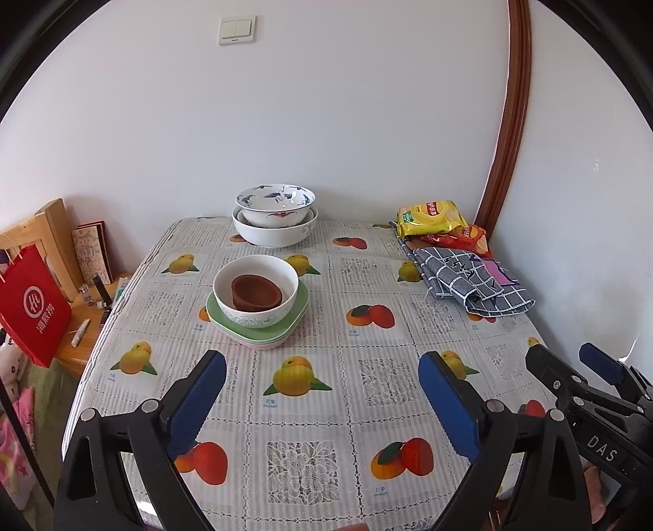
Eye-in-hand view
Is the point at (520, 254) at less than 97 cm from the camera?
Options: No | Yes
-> Yes
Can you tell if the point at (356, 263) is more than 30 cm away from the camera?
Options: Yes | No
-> Yes
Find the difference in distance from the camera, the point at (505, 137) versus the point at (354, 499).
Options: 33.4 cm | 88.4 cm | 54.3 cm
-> 33.4 cm
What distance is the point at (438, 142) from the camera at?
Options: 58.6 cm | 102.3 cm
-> 58.6 cm
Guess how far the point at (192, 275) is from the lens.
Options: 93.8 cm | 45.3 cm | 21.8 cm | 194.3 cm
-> 45.3 cm
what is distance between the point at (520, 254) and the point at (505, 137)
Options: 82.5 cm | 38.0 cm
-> 38.0 cm
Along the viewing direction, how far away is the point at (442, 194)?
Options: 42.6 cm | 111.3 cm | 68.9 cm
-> 68.9 cm
